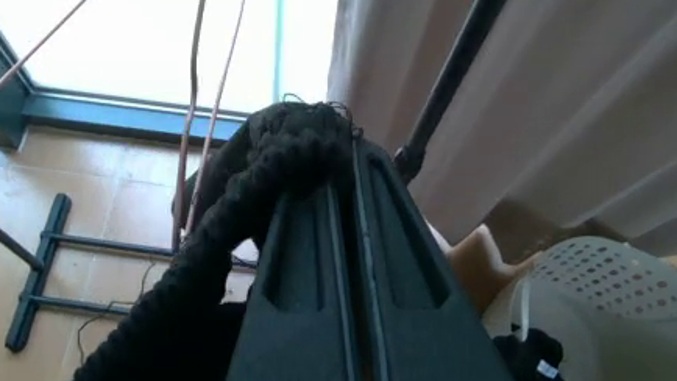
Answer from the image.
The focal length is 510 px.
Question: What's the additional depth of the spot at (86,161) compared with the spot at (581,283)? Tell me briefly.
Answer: Depth-wise, the spot at (86,161) exceeds the spot at (581,283) by 21.2 centimeters.

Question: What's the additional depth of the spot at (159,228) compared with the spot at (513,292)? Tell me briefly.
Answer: Depth-wise, the spot at (159,228) exceeds the spot at (513,292) by 27.5 centimeters.

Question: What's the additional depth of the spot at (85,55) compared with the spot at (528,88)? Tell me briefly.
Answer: Depth-wise, the spot at (85,55) exceeds the spot at (528,88) by 57.1 centimeters.

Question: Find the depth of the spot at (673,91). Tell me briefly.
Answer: The spot at (673,91) sits 73.2 centimeters from the camera.

